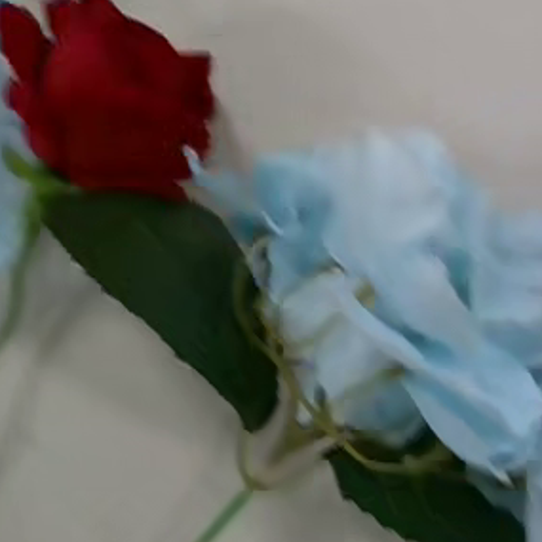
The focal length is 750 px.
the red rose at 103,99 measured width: 2.7 inches
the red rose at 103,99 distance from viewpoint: 9.4 inches
